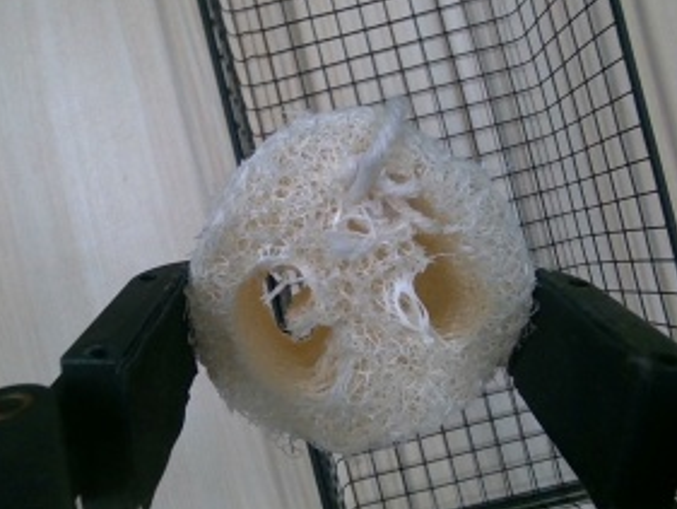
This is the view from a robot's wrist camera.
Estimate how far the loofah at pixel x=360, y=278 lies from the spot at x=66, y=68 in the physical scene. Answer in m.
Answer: 0.260 meters.
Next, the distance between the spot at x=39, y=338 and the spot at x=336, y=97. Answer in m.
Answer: 0.199 meters.
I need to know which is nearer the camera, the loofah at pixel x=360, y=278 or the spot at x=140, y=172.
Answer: The loofah at pixel x=360, y=278.
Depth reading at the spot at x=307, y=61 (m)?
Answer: 0.268 meters.
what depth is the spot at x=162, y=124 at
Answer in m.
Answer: 0.266 meters.
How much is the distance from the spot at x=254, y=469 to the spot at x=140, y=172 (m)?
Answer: 0.164 meters.
